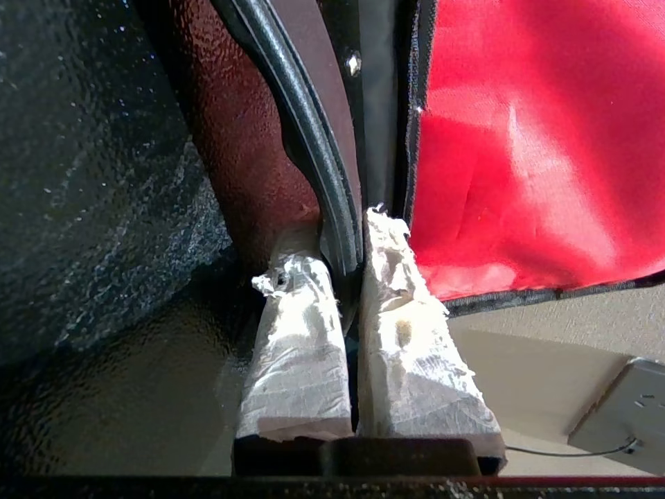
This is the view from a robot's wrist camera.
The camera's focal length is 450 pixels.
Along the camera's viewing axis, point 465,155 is 19.9 cm out.
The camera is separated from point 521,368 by 44.9 cm.
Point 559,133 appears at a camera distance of 20.2 cm.
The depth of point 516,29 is 16.9 cm.
